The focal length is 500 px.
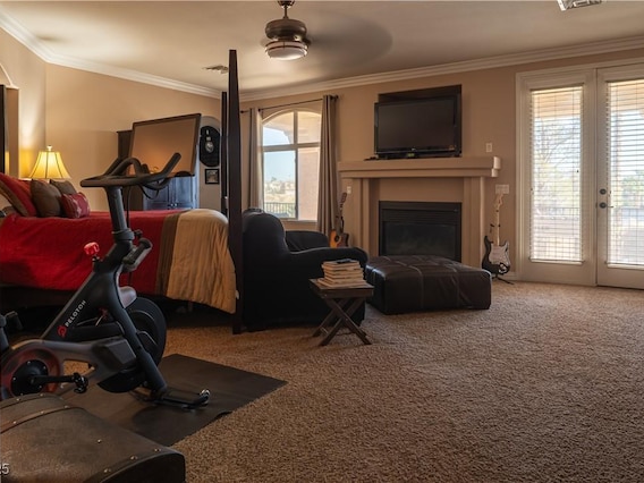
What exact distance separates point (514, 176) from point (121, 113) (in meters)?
4.87

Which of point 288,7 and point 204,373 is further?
point 288,7

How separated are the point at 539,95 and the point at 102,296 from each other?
518cm

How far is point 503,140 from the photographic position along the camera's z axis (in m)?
5.72

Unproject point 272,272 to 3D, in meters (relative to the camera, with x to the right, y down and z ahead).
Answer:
(-0.34, 0.21, 3.37)

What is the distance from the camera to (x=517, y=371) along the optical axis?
2653 mm

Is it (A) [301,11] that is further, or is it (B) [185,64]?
(B) [185,64]

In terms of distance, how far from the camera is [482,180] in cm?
564

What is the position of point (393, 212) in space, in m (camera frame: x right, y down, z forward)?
(0.92, -0.37, 6.40)

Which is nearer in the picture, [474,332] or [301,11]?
[474,332]

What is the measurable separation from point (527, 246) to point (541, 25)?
232cm

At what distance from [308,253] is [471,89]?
364 cm

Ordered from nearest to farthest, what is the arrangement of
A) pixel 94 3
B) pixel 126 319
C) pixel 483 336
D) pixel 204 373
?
pixel 126 319
pixel 204 373
pixel 483 336
pixel 94 3

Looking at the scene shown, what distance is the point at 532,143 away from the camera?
5.59 meters

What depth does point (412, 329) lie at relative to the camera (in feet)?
11.5

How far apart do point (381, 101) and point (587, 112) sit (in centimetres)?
244

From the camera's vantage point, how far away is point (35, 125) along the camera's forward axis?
5191mm

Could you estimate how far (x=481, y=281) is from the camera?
4.08m

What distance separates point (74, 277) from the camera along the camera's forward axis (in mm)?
3316

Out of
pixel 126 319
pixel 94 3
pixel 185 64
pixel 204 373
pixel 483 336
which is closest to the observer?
pixel 126 319

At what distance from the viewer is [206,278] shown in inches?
132

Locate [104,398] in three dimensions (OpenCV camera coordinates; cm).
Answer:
(-102, 74, 230)

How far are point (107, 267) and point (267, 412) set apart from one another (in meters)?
0.91
